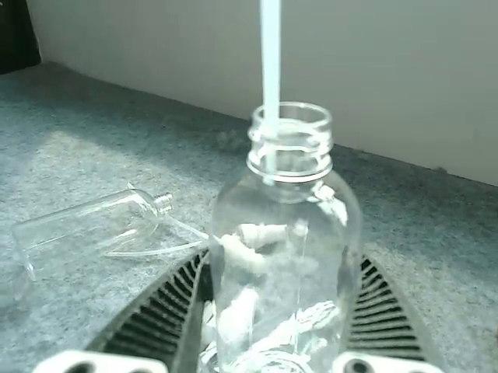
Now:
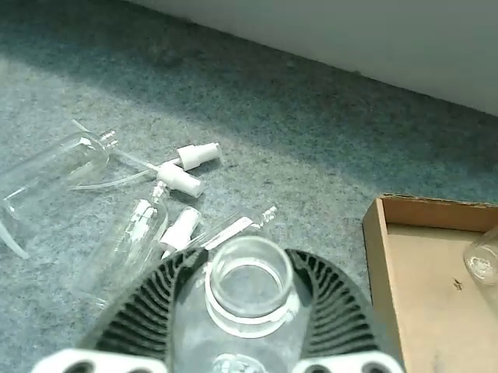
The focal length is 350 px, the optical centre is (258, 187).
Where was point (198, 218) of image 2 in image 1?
[258, 303]
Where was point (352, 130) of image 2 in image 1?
[450, 222]
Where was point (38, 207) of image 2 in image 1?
[61, 270]
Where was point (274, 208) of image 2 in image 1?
hidden
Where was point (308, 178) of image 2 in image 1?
[404, 270]
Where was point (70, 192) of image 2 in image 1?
[104, 258]
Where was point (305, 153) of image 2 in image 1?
[395, 242]
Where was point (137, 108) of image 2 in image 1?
[197, 184]
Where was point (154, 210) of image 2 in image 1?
hidden
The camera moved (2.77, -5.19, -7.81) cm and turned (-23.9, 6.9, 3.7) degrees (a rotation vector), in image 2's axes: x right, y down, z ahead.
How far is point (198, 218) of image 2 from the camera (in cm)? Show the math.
In image 1: (258, 303)
Lens distortion: small
Without the rotation = (258, 303) rotated by (23.9, -6.9, -3.7) degrees = (219, 154)
Disparity in y = 154 - 218 = -64 px
Pixels from centre = 154 - 187 = -33 px
Depth = (focal length * move down - pixels from centre * move ahead) / disparity = (350 * (-5.19) - (-33) * (-7.81)) / (-64) = (-1816.5 - 257.73) / (-64) = -2074.23 / (-64) = 32.4 cm
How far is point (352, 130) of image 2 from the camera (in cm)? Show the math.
In image 1: (450, 222)
Lens distortion: small
Without the rotation = (450, 222) rotated by (23.9, -6.9, -3.7) degrees = (403, 63)
Disparity in y = 63 - 130 = -67 px
Pixels from centre = 63 - 187 = -124 px
Depth = (focal length * move down - pixels from centre * move ahead) / disparity = (350 * (-5.19) - (-124) * (-7.81)) / (-67) = (-1816.5 - 968.44) / (-67) = -2784.94 / (-67) = 41.6 cm
